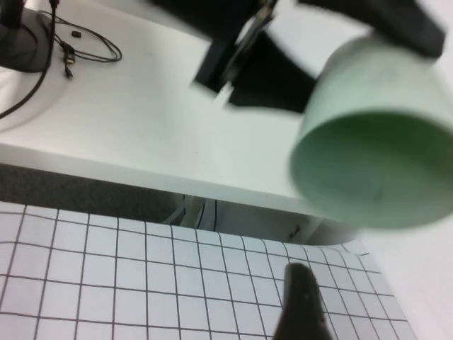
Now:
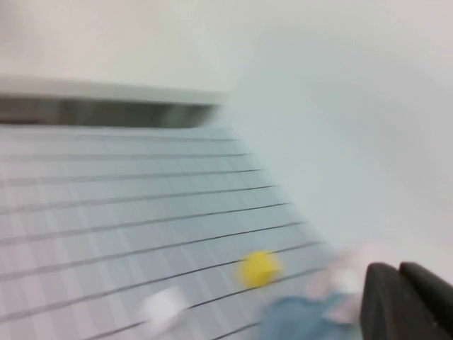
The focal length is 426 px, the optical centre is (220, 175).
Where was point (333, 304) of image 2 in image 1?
out of view
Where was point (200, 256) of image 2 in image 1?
out of view
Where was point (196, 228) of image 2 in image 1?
out of view
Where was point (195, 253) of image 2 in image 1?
out of view
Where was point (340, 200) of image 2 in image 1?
out of view
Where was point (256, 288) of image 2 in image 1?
out of view
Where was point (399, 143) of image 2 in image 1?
out of view
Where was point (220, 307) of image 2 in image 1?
out of view
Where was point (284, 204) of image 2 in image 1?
out of view
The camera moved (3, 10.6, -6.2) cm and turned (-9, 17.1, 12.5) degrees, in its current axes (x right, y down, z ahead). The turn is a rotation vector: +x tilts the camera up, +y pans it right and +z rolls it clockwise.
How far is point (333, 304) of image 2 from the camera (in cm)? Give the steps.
Same point in image 1: out of view, so can't triangulate
Depth ≈ 51.0 cm
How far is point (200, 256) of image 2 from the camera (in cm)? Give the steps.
Same point in image 1: out of view, so can't triangulate
Depth ≈ 56.6 cm
